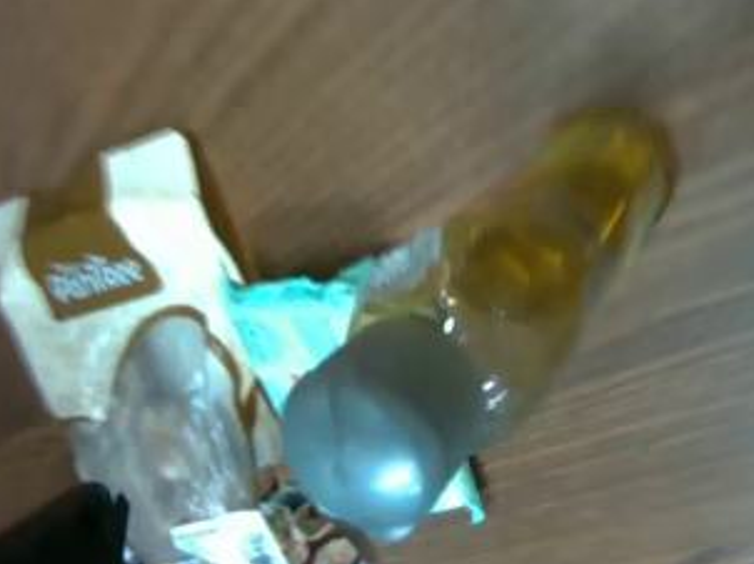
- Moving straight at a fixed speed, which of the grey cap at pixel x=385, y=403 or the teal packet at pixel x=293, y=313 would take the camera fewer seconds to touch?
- the grey cap
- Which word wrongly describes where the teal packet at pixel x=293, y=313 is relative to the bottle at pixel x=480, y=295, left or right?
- right
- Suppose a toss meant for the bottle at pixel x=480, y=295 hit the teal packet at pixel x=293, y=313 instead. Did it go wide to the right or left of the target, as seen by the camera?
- left
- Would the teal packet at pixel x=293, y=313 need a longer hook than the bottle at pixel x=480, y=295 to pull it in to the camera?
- yes
